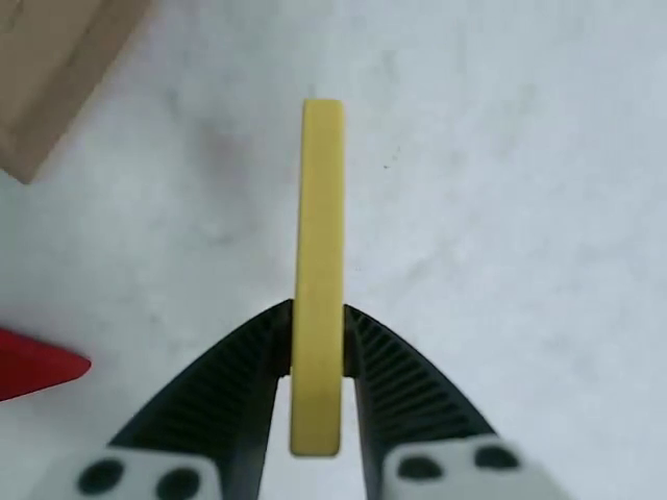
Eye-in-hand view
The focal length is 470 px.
<question>How much more distant than the spot at <491, 25> is the spot at <172, 273>? Report lengths in centimeters. A rough figure will do. Answer in a sentence.</question>
<answer>Depth difference is 4 cm.</answer>
<question>How much more distant than the spot at <459, 473> is the spot at <485, 271>? Report lengths in centimeters. A rough figure will do. Answer in a sentence.</question>
<answer>Depth difference is 9 cm.</answer>
<question>How far is the spot at <172, 273> away from the spot at <383, 269>? Report lengths in centimeters. A rough figure will do. Tell me briefly.</question>
<answer>roughly 8 cm</answer>
<question>Give me the range from the camera to the spot at <84, 149>. Report lengths in centimeters. A rough figure will do. Tell me briefly.</question>
<answer>Around 15 cm.</answer>
<question>Compute the depth of the spot at <465, 263> in camera coordinates. Report lengths in centimeters. A rough figure will do. Answer in a sentence.</question>
<answer>The depth is 16 cm.</answer>
<question>So how far away from us is the spot at <383, 269> in this picture? Report lengths in centimeters. A rough figure will do. Tell me briefly.</question>
<answer>Around 16 cm.</answer>
